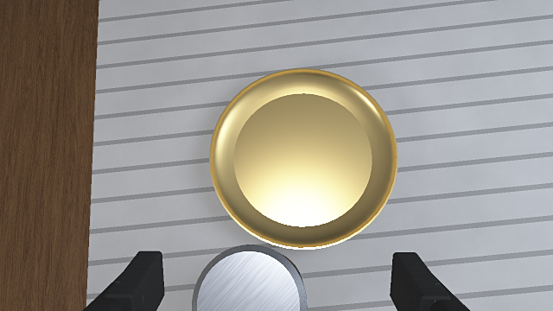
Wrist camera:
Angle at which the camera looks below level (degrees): 74 degrees
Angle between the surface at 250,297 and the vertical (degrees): 90 degrees
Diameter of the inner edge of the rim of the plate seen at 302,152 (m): 0.167 metres
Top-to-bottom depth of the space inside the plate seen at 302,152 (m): 0.013 metres
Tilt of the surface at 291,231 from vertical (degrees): 68 degrees
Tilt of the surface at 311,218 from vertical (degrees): 90 degrees
